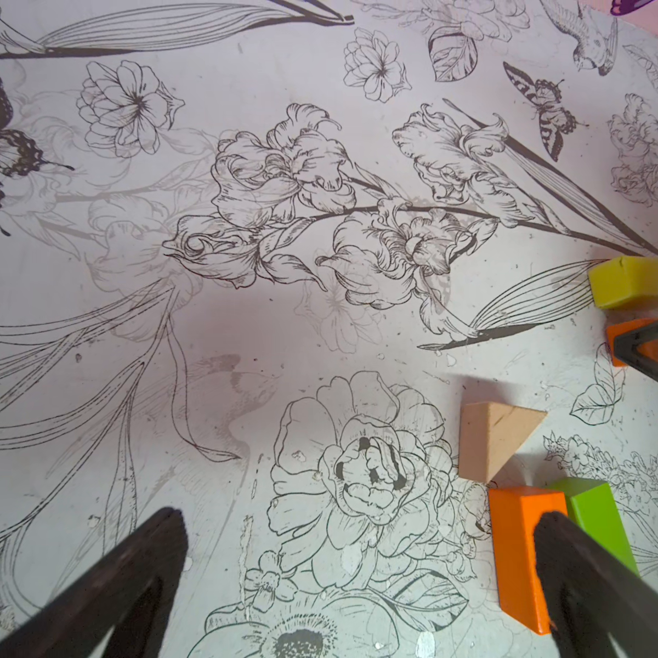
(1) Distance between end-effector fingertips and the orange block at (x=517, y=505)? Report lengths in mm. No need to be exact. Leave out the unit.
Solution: 137
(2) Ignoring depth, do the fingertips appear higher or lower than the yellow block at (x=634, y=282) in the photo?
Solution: lower
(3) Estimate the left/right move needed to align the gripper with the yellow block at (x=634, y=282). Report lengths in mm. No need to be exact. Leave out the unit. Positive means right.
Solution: 195
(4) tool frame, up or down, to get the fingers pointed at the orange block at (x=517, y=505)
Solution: down
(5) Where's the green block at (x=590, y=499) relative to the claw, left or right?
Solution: right
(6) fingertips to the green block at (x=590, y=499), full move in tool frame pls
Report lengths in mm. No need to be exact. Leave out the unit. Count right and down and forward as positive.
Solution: (128, 88, 80)
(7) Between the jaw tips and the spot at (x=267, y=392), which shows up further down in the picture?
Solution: the jaw tips
